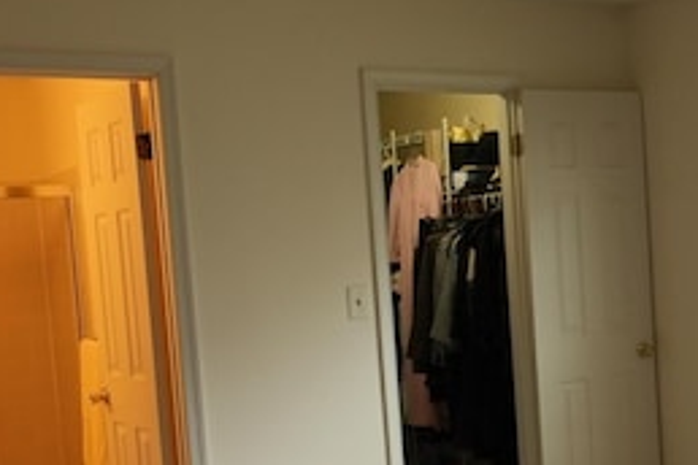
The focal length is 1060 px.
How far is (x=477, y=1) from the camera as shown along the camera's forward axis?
163 inches

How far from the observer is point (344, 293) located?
3.84 metres

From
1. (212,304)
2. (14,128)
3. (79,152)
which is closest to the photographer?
(212,304)

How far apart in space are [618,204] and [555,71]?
0.60m

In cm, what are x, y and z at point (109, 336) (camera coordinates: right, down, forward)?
(-86, 39, 414)

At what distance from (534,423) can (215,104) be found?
5.62 ft

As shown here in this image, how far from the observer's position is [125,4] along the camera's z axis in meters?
3.59

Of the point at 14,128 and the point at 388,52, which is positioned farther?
the point at 14,128

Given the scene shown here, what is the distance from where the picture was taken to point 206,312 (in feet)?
11.9

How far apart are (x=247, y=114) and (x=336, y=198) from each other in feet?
1.37

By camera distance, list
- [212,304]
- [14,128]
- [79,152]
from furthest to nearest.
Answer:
1. [14,128]
2. [79,152]
3. [212,304]

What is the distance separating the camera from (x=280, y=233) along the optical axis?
12.3 feet

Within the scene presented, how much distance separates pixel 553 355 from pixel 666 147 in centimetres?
98

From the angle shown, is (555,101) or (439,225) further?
(439,225)

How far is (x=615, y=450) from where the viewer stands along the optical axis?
4.23m

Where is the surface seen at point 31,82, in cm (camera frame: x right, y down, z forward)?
(-139, -66, 519)

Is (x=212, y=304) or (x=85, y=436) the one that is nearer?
(x=212, y=304)

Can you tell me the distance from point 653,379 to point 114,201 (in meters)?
2.23

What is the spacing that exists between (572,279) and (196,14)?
1710mm

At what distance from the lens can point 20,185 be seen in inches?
195

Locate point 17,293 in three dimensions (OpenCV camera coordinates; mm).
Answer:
(-1474, 290, 5197)

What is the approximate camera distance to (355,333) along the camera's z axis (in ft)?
12.6

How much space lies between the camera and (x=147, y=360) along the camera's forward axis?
12.3 feet
